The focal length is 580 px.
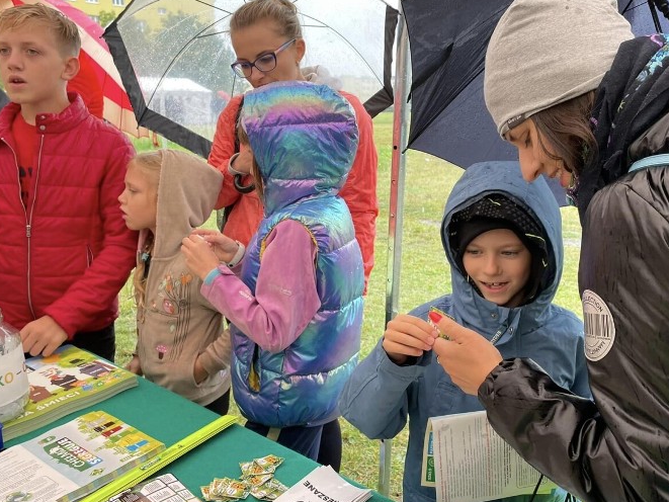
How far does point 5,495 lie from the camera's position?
1143mm

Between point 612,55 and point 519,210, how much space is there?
21.5 inches

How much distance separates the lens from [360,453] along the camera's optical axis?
126 inches

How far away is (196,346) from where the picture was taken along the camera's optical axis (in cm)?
187

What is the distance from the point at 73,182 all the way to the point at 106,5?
7.79m

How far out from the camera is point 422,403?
1450 millimetres

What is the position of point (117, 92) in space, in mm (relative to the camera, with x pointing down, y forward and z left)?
(-1132, 4177, 1548)

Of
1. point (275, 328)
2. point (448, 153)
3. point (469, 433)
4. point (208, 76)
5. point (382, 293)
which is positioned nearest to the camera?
point (469, 433)

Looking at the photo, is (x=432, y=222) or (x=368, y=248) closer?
(x=368, y=248)

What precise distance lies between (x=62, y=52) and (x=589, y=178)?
181 centimetres

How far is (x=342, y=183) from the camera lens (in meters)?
1.77

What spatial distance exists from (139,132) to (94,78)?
491 mm

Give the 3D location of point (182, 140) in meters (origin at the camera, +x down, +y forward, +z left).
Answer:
(-0.61, 3.22, 0.84)

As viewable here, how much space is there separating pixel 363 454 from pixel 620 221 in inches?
109

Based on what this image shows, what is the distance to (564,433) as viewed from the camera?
2.56 ft

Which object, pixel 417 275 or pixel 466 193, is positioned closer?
pixel 466 193

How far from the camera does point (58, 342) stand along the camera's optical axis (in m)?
1.77

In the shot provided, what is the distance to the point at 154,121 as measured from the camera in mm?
3215

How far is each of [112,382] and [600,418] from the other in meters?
1.25

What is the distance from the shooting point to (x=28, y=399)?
1467 millimetres

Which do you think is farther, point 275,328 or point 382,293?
point 382,293

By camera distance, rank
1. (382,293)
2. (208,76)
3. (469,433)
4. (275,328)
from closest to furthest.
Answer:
(469,433) < (275,328) < (208,76) < (382,293)

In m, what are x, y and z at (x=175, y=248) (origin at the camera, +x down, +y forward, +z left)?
(-0.01, 1.84, 0.50)
